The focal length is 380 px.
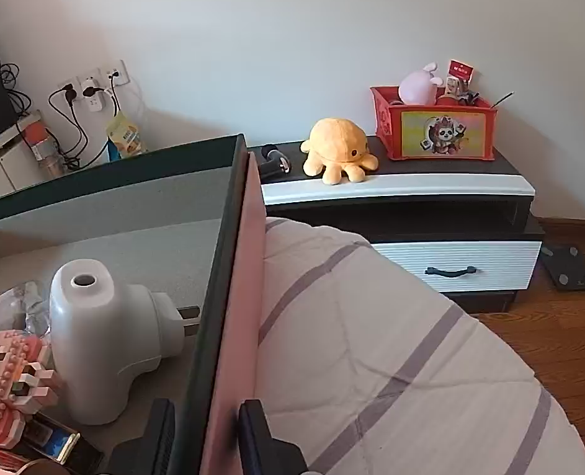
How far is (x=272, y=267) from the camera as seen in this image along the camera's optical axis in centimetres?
20.4

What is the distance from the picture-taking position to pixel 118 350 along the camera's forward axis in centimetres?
12.4

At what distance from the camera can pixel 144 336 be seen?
134mm

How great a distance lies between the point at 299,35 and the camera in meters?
1.028

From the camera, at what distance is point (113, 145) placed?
100.3cm

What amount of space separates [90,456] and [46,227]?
197 mm

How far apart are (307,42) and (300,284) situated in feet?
3.432

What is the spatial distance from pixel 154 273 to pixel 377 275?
126 mm

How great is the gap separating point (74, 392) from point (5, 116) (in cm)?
128.6

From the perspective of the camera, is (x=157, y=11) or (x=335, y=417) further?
(x=157, y=11)

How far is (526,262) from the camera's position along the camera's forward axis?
969mm

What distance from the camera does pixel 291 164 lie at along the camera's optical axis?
3.429 feet

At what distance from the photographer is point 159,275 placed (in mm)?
211

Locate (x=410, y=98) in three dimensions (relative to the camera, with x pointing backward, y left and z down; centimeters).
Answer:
(-97.8, -33.6, -38.8)

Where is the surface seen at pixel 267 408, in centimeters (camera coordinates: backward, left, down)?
(-13.5, 0.8, 6.5)

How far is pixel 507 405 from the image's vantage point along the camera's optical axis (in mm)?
124

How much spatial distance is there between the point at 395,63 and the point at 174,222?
105.8 centimetres

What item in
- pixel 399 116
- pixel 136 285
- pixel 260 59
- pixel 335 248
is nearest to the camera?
pixel 136 285

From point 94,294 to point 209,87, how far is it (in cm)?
111.4

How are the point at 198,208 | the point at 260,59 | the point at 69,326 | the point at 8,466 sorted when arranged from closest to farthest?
the point at 8,466
the point at 69,326
the point at 198,208
the point at 260,59

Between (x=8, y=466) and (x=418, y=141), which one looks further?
(x=418, y=141)

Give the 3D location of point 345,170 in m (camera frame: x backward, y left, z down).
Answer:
(-0.946, -0.136, -0.168)

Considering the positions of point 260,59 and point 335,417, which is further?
point 260,59
